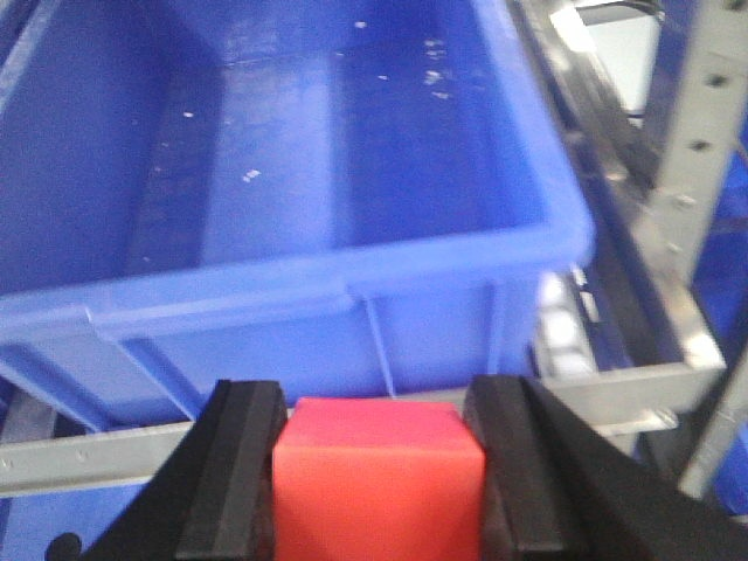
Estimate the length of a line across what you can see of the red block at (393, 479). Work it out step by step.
Physical size ≈ 3.1 cm
Endpoints: (272, 479), (484, 479)
Apparent size = 484 - 272 = 212 px
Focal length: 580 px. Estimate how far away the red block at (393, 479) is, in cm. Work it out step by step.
Distance from the camera = focal length · physical size / apparent size = 580 · 3.1 / 212 = 8.5 cm
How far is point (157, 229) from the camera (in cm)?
53.8
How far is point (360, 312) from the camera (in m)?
0.322
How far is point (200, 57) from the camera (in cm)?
68.1
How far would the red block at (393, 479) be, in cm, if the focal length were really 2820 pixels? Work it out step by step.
Distance from the camera = focal length · physical size / apparent size = 2820 · 3.1 / 212 = 41.2 cm
